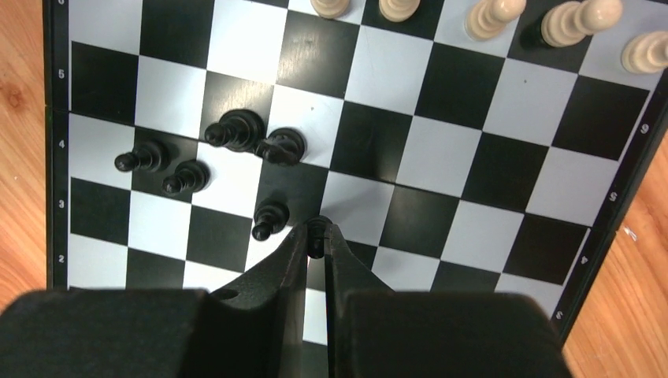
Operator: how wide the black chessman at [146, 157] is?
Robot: About 1.2 centimeters across.
